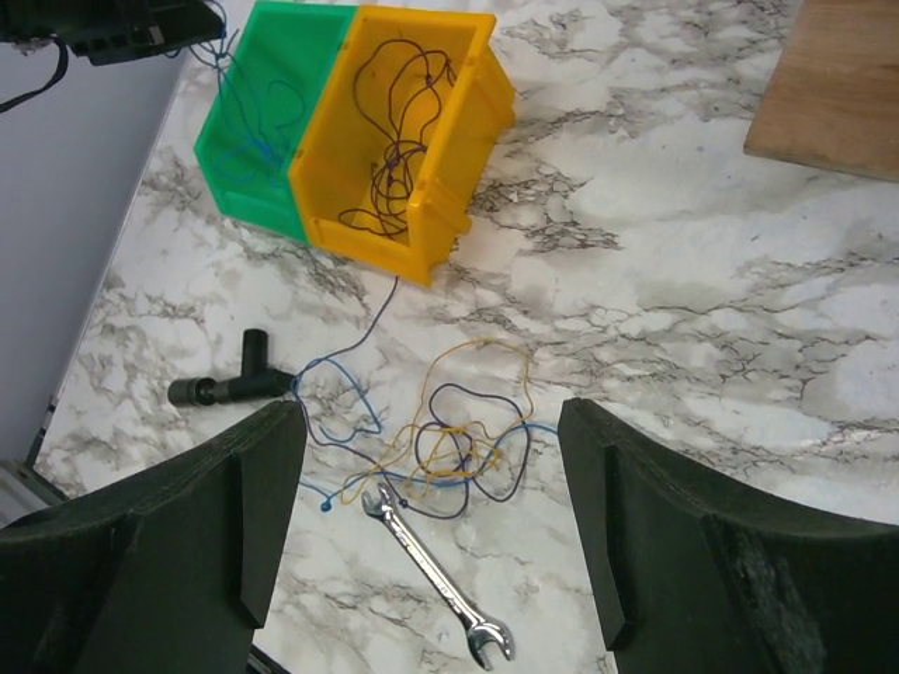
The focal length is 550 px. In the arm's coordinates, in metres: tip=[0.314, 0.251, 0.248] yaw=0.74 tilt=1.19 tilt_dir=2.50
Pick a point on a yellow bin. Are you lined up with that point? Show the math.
Yellow bin: at (413, 108)
Spot straight below the gripper: (601, 457)
Gap right in the image ≈ -0.126 m
Gap up in the image ≈ 0.290 m
Image right, in the arm's axes = (cos(yaw), sin(yaw)) = (cos(0.74), sin(0.74)) = (0.738, 0.674)
Image up, in the arm's axes = (-sin(yaw), cos(yaw)) = (-0.674, 0.738)
Move = gap right * image right + gap up * image up = -0.126 * (0.738, 0.674) + 0.290 * (-0.674, 0.738) = (-0.288, 0.129) m
New position = tip + move = (0.314, 0.251) + (-0.288, 0.129) = (0.026, 0.380) m
Length of the move = sqrt((-0.288)^2 + 0.129^2) = 0.316 m
Lined up (within 0.02 m)? 0.316 >= 0.02, so no
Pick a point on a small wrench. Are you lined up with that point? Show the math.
Small wrench: at (485, 631)
Spot straight below the gripper: (601, 457)
Gap right in the image ≈ -0.084 m
Gap up in the image ≈ -0.108 m
Image right, in the arm's axes = (cos(yaw), sin(yaw)) = (cos(0.74), sin(0.74)) = (0.738, 0.674)
Image up, in the arm's axes = (-sin(yaw), cos(yaw)) = (-0.674, 0.738)
Move = gap right * image right + gap up * image up = -0.084 * (0.738, 0.674) + (-0.108) * (-0.674, 0.738) = (0.011, -0.136) m
New position = tip + move = (0.314, 0.251) + (0.011, -0.136) = (0.325, 0.115) m
Length of the move = sqrt(0.011^2 + (-0.136)^2) = 0.136 m
Lined up (within 0.02 m)? 0.136 >= 0.02, so no
